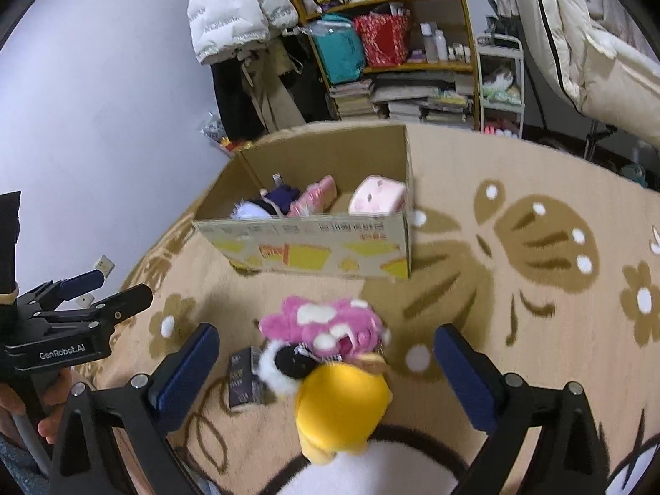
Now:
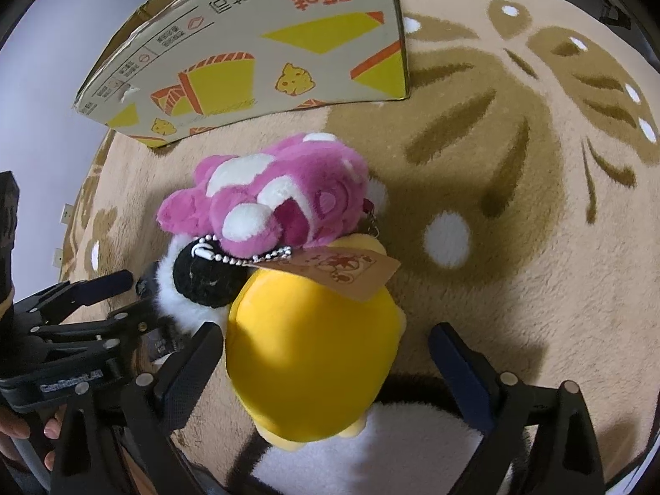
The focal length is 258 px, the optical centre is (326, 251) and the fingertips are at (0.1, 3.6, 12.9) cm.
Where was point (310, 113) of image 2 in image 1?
[353, 281]
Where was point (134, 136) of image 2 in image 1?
[227, 256]
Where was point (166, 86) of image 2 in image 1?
[273, 245]
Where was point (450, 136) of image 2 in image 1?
[426, 304]
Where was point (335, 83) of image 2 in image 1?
[370, 269]
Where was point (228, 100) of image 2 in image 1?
[307, 264]
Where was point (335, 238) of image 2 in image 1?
[361, 353]
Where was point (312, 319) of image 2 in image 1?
[351, 386]
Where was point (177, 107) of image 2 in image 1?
[272, 256]
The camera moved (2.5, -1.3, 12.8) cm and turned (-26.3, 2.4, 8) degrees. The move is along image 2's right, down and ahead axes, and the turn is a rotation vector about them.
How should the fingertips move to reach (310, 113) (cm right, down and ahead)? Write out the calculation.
Match in image 1: (353, 281)
Lens distortion: too large to triangulate
Depth ≈ 15.3 cm
Right of the camera ≈ -1.1 cm
Down from the camera ≈ -9.2 cm
Offset = (right, down, depth) - fingertips = (-1.1, -9.2, 15.3) - (0.1, 3.6, 12.9) = (-1.2, -12.8, 2.4) cm
Between the fingers? no
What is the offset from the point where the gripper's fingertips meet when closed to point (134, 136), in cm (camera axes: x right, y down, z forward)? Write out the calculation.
Match in image 1: (227, 256)
Lens distortion: too large to triangulate
Depth ≈ 17.3 cm
Right of the camera ≈ -18.0 cm
Down from the camera ≈ -10.8 cm
Offset = (right, down, depth) - fingertips = (-18.0, -10.8, 17.3) - (0.1, 3.6, 12.9) = (-18.1, -14.4, 4.4) cm
Between the fingers? no
